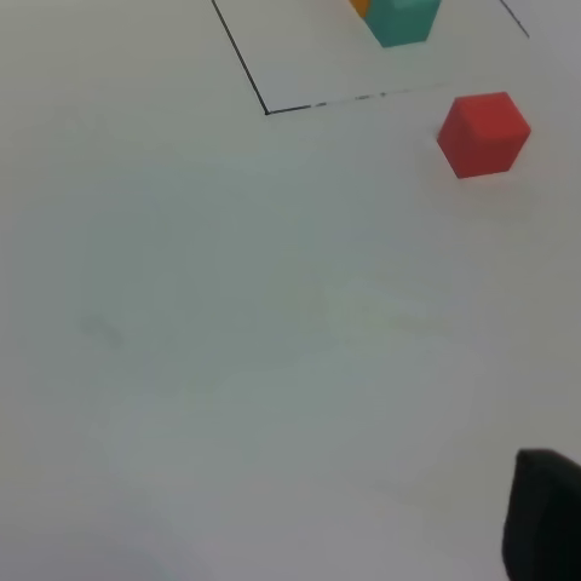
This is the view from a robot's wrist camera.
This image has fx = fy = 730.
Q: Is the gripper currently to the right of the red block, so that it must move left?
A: No.
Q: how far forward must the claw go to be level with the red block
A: Estimated 14.8 inches.
